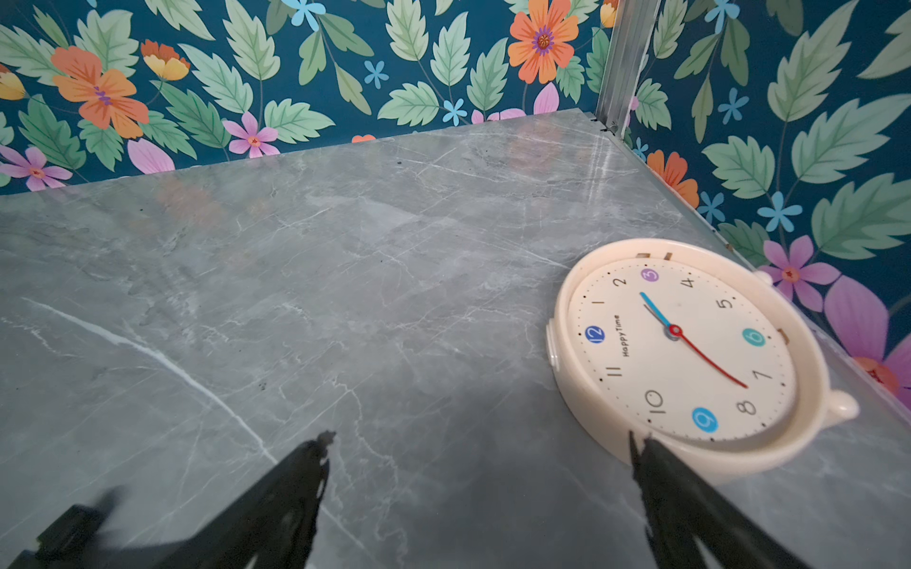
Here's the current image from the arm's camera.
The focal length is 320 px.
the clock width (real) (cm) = 12.4
